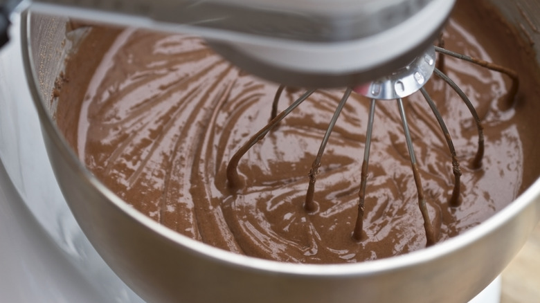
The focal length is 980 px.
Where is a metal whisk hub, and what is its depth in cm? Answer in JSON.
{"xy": [401, 79], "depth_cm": 34.1}
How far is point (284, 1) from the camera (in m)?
0.24
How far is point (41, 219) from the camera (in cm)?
34.4
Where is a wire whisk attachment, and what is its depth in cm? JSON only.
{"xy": [386, 93], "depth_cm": 33.9}
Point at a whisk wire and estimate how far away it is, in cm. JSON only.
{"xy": [417, 177], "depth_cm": 36.5}
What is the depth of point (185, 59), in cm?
46.3
